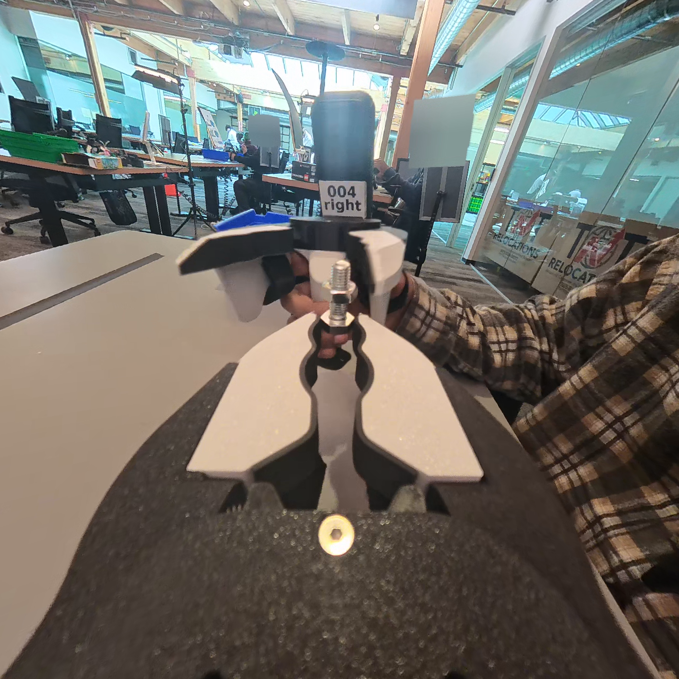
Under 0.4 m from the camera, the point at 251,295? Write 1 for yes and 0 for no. 1
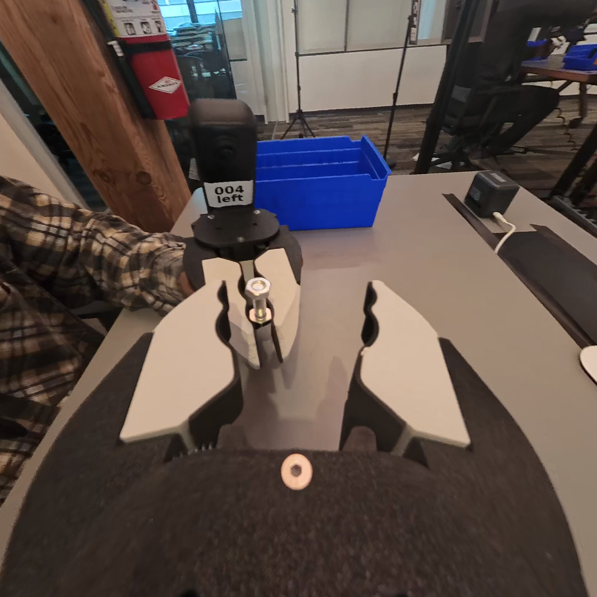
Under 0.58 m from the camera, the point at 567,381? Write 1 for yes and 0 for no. 1
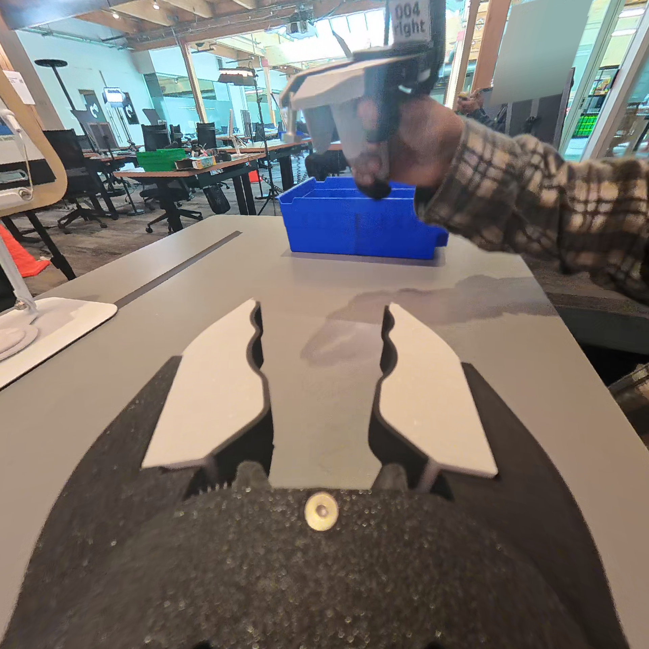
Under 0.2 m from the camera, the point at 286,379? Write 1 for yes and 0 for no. 0
